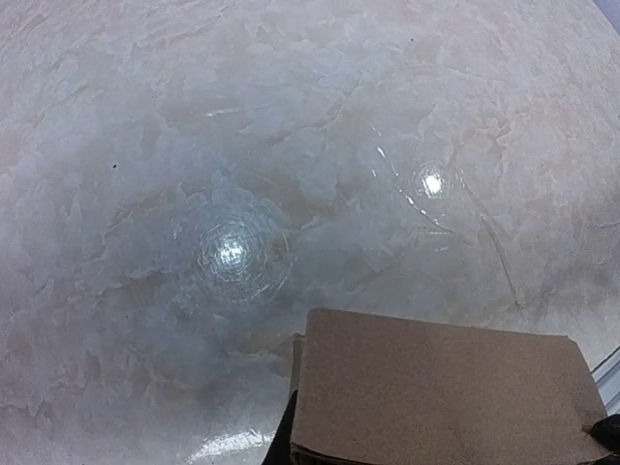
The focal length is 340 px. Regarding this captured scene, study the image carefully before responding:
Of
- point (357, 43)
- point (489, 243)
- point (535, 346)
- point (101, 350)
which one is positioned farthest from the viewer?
point (357, 43)

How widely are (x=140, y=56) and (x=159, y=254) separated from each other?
6.64 inches

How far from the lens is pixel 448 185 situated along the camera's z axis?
0.223 m

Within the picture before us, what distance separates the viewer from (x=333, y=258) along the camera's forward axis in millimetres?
208

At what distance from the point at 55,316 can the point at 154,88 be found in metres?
0.182

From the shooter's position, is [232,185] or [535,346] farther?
[232,185]

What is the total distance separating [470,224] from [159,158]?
21.8 centimetres

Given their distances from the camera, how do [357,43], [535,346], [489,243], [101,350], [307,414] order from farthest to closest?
[357,43], [489,243], [101,350], [535,346], [307,414]

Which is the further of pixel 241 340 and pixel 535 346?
pixel 241 340

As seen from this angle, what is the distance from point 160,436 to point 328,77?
0.273 metres

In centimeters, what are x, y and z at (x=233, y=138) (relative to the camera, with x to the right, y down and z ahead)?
(-5.2, -6.4, 22.1)

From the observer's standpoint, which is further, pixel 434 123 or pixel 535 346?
pixel 434 123

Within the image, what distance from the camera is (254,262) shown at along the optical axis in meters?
0.204

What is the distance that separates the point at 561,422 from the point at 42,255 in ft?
0.982

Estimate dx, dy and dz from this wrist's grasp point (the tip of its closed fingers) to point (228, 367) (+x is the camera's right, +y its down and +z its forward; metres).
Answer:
(-0.051, 0.029, 0.095)

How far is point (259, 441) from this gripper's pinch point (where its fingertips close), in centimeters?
12.0

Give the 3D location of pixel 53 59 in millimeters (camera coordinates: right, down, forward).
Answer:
(-244, -165, 231)

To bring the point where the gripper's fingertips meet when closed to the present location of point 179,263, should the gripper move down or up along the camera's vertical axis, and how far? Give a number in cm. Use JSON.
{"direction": "up", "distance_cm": 3.2}

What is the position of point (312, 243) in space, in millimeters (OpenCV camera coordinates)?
(1, 6, 209)

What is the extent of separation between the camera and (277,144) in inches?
8.72

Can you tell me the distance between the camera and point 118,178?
0.689 ft

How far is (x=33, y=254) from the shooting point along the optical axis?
194 mm

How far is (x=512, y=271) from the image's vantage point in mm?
213

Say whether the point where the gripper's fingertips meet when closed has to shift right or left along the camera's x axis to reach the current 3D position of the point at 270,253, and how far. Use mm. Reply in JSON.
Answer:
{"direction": "left", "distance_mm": 26}

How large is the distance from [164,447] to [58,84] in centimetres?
30.1

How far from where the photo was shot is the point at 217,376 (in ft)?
0.617

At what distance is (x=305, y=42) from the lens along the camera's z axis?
0.796ft
